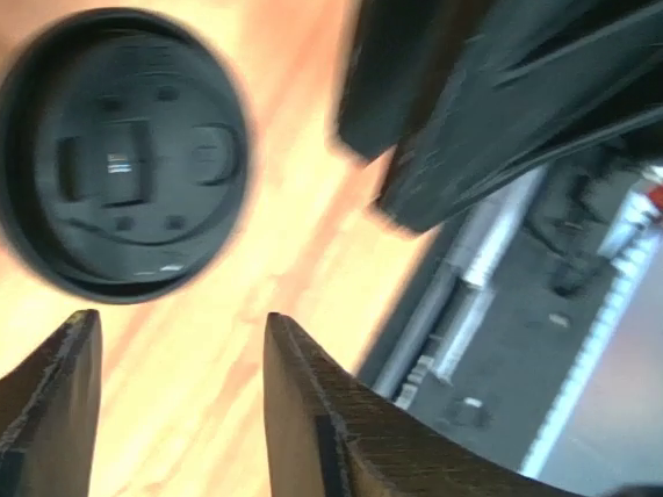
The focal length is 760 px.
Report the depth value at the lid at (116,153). It's about 20.9 centimeters away.
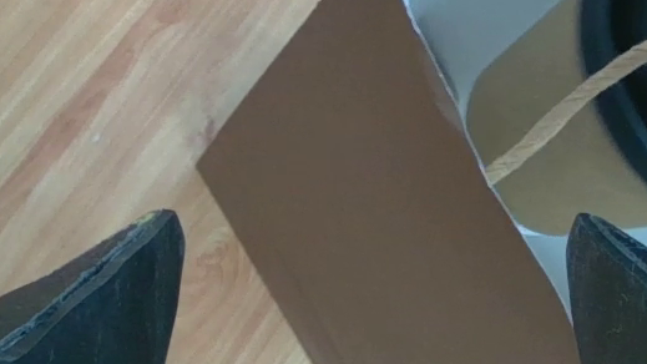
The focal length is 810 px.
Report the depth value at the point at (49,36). It's about 43.3 centimeters away.
